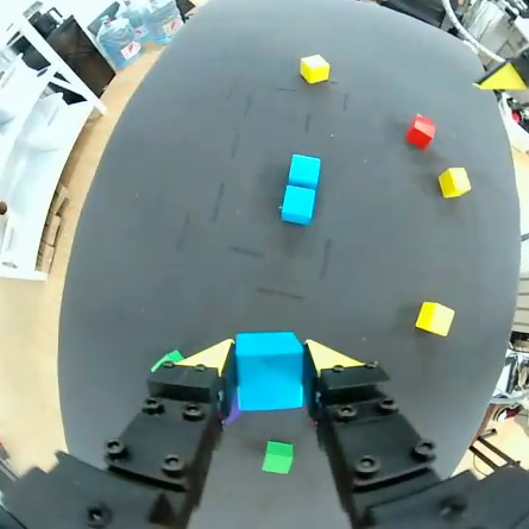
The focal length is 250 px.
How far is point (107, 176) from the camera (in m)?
0.298
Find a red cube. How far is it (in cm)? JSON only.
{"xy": [420, 136], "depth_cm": 25.8}
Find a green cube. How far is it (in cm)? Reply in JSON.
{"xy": [277, 463], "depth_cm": 20.6}
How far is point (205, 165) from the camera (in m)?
0.291
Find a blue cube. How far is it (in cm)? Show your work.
Location: (298, 199)
Edges: (283, 203), (313, 208)
Span in pixels = √((313 - 283)² + (208 - 203)²) = 30 px
Actual span ≈ 3.0 cm
Depth = focal length · actual span / span in pixels = 250 · 3.0 / 30 = 25.0 cm
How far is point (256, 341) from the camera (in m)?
0.116
